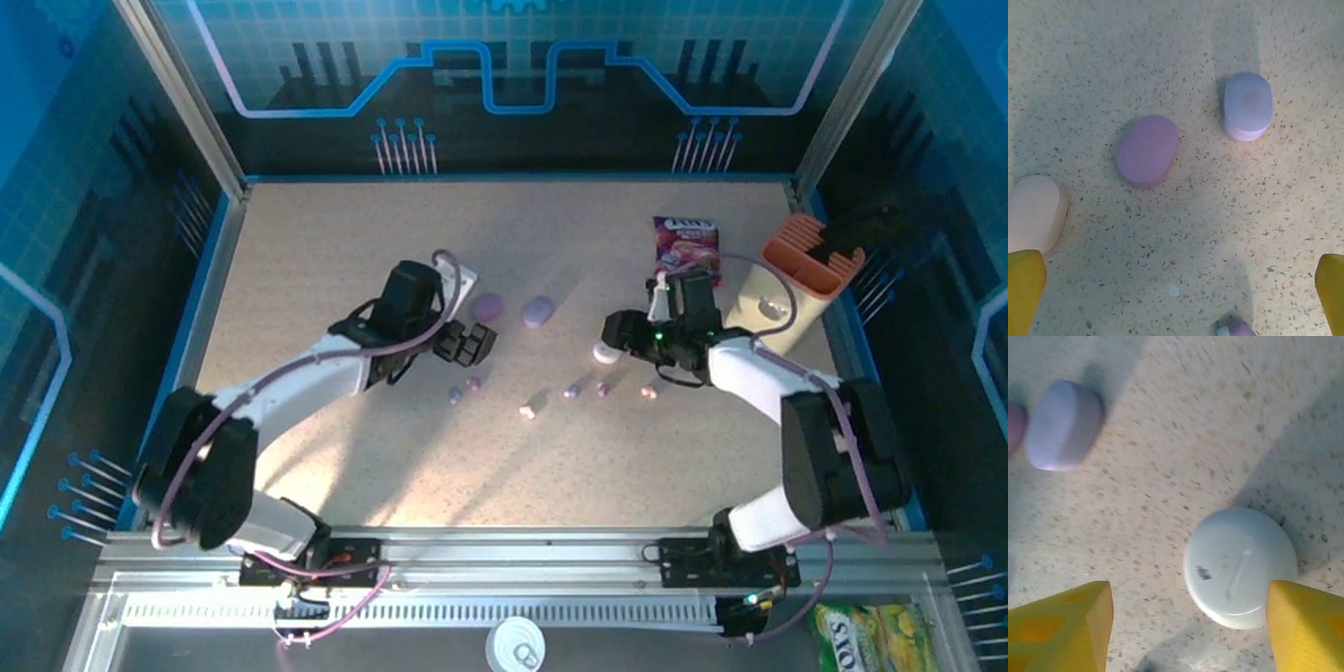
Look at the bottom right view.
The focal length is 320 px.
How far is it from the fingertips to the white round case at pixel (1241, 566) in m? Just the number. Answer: 0.038
